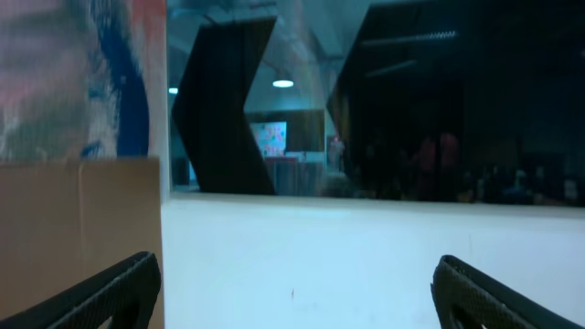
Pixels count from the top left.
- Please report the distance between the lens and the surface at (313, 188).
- Somewhere near 68.9 centimeters.
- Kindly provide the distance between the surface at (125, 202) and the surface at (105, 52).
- My estimate is 31.4 centimeters.
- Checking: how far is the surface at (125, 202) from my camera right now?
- 63.8 centimeters or so.
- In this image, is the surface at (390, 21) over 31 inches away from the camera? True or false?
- false
